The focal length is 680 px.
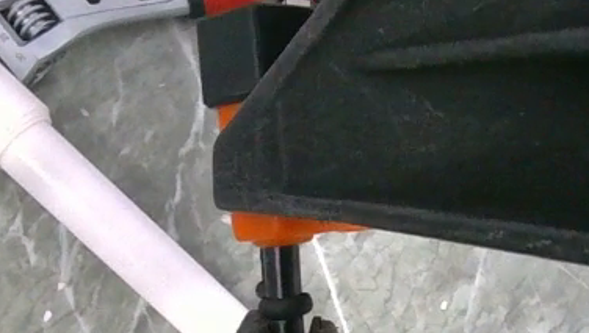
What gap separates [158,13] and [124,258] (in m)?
0.109

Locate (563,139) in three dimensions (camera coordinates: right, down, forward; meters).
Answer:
(0.033, -0.003, 0.082)

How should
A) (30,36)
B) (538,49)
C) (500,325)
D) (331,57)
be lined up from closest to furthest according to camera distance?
(538,49)
(331,57)
(30,36)
(500,325)

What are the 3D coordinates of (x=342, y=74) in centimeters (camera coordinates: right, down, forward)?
(0.7, -1.4, 10.3)

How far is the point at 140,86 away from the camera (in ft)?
1.001

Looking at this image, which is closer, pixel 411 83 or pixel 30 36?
pixel 411 83

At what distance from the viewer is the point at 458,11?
89mm

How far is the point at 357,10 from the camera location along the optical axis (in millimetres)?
101

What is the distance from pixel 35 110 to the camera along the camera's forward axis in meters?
0.266

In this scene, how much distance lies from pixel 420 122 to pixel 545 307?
259mm

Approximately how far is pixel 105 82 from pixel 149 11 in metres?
0.036

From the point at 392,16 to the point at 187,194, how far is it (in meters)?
0.214

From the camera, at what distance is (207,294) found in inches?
10.49

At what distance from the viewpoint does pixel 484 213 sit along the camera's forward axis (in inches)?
3.37

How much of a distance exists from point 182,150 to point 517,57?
233mm

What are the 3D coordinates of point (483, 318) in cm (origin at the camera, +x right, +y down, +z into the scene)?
(9.0, 7.2, 31.2)

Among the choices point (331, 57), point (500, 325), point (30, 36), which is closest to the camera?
point (331, 57)

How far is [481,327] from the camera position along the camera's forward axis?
0.311 metres

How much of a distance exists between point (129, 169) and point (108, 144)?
0.014 metres

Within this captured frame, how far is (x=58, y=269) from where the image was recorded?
283 mm

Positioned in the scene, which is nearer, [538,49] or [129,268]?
[538,49]

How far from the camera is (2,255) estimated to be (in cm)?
28.1

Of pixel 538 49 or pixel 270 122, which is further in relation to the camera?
pixel 270 122
